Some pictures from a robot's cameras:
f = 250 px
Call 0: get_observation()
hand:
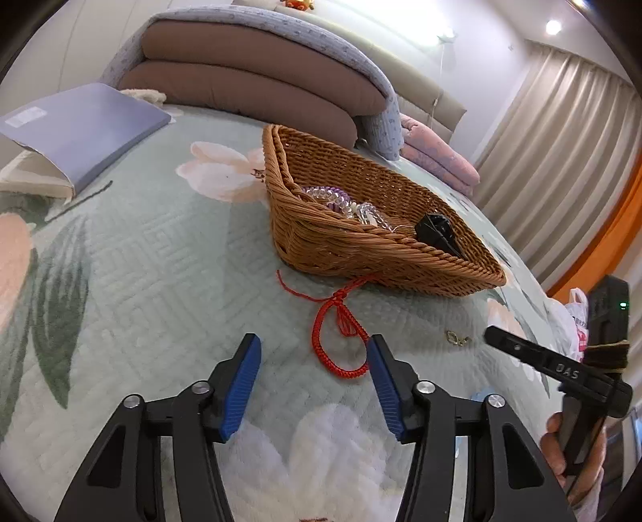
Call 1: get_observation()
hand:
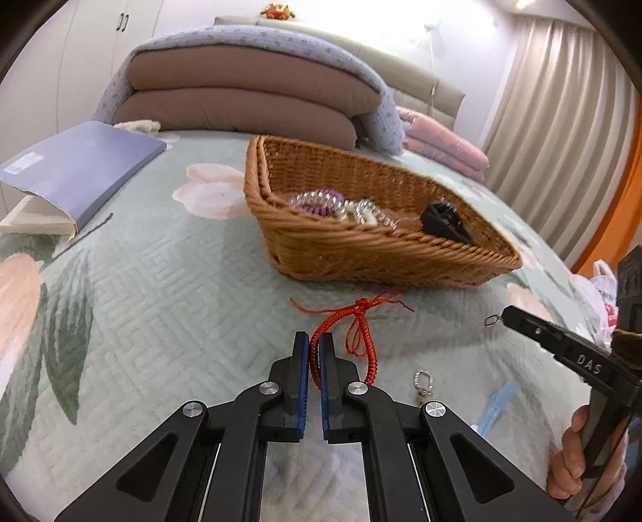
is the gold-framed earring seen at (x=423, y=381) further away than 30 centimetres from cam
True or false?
False.
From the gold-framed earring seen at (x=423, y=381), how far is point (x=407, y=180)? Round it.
About 27 centimetres.
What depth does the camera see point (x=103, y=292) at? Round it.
About 12 centimetres.
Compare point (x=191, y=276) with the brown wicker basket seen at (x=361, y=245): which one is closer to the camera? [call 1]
The brown wicker basket seen at (x=361, y=245).
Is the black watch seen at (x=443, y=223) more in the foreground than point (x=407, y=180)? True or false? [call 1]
True.
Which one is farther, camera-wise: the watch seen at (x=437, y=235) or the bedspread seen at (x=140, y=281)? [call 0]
The watch.
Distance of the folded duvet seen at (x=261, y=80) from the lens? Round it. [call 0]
About 42 centimetres.
